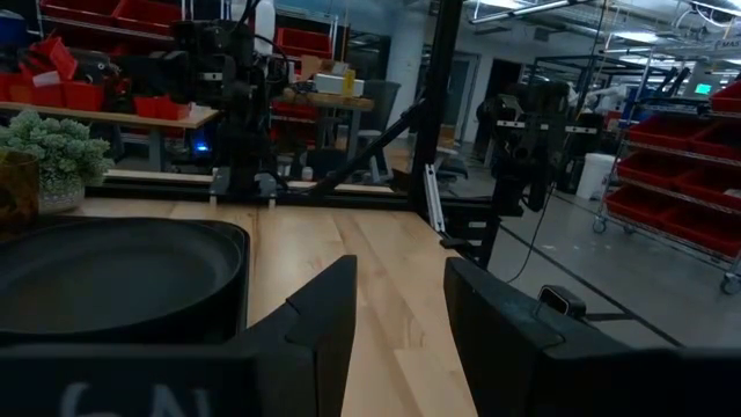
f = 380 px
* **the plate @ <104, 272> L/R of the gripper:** Left
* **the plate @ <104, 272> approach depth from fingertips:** 26.9 cm
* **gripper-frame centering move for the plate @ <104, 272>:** 31.1 cm to the left and 15.0 cm down
